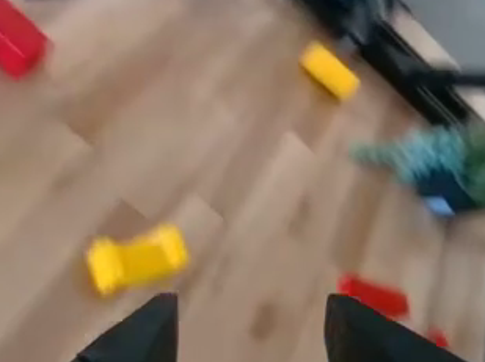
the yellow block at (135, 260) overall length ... 7.2 cm
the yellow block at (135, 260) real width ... 3.5 cm
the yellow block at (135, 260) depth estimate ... 36.0 cm
